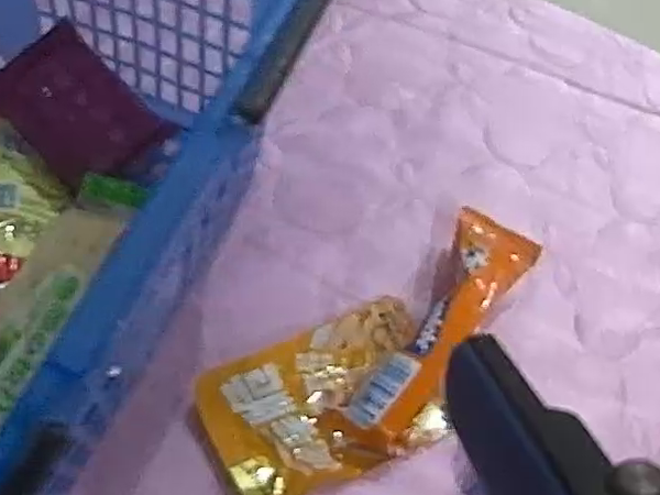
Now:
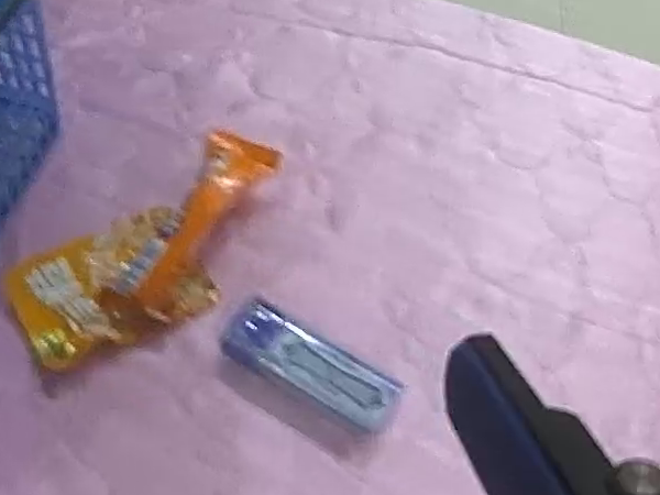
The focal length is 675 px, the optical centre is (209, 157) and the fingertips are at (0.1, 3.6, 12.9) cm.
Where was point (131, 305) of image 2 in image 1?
[367, 437]
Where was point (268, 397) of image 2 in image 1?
out of view
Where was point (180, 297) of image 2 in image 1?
[419, 423]
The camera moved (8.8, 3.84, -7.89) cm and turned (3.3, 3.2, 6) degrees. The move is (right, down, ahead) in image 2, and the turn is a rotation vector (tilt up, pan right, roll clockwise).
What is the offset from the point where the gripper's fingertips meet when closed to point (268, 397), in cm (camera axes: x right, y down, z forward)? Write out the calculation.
Same point in image 1: out of view, so can't triangulate
Estimated depth ~ 28.2 cm
Right of the camera ~ 2.6 cm
Down from the camera ~ 10.5 cm
From the fingertips = (right, down, depth) - fingertips = (2.6, 10.5, 28.2) - (0.1, 3.6, 12.9) = (2.5, 6.9, 15.3) cm
Between the fingers? no
